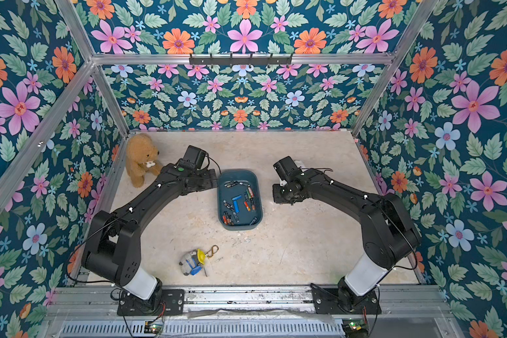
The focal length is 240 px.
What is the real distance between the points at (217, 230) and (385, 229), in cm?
57.4
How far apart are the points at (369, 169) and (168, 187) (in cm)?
98.5
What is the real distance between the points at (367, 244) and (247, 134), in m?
0.80
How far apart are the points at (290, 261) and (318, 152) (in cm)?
53.3
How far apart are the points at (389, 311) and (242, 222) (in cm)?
52.0
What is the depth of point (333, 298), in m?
0.75
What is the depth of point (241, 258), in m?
0.84
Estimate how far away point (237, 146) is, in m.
1.17
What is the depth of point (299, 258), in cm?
84.1
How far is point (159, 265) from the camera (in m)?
0.83
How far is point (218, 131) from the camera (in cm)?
125.0
